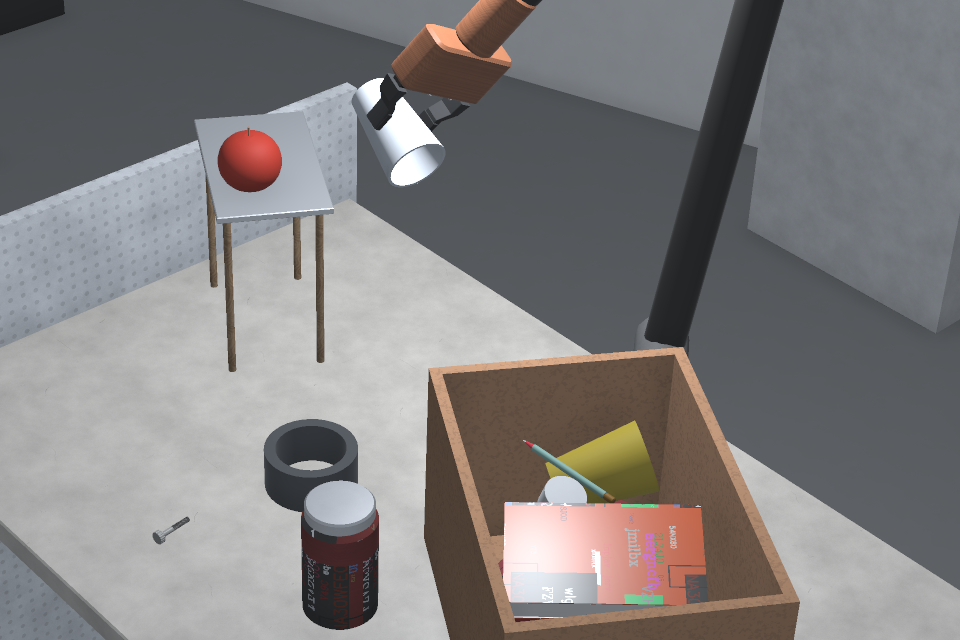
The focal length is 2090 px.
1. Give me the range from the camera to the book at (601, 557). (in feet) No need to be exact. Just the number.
6
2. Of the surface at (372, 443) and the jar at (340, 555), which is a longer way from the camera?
surface at (372, 443)
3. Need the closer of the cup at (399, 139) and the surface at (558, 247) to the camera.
cup at (399, 139)
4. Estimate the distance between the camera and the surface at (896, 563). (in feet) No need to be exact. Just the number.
7
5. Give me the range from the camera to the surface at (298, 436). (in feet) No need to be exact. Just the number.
7
